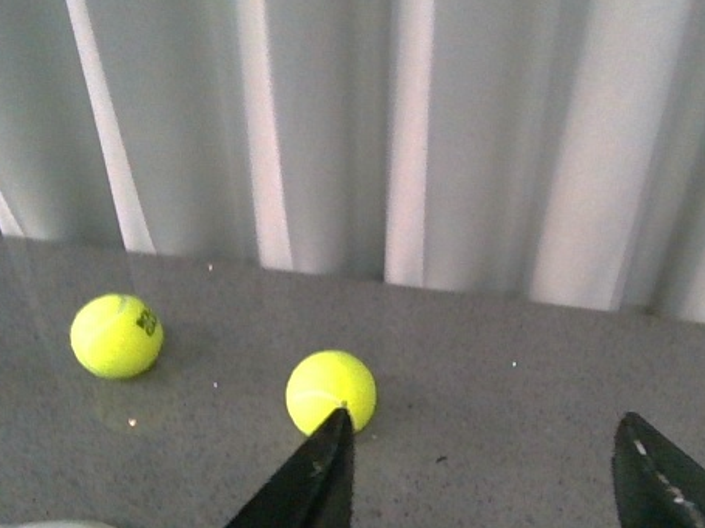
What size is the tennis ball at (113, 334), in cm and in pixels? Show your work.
Real size ≈ 7.0 cm
Endpoints: (85, 306), (147, 367)
Size in pixels = √((147 − 85)² + (367 − 306)²) = 87 px
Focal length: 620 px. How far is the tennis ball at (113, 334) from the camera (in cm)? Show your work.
Depth = focal length × real size ÷ size in pixels = 620 × 7.0 ÷ 87 = 49.9 cm
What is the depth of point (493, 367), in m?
0.576
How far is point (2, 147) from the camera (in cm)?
61.8
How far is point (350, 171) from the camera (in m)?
0.628
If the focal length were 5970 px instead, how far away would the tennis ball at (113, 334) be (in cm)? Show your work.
Depth = focal length × real size ÷ size in pixels = 5970 × 7.0 ÷ 87 = 480.3 cm
